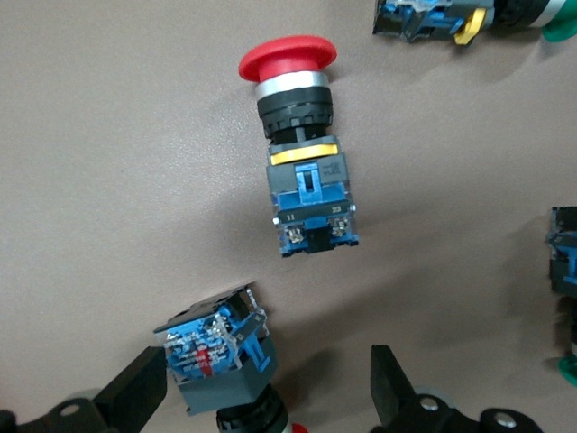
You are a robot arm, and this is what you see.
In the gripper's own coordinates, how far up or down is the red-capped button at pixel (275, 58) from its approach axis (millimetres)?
123 up
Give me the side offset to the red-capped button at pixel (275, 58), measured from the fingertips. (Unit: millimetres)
5 right
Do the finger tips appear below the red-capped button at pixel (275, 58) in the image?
yes
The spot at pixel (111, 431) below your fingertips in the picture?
yes
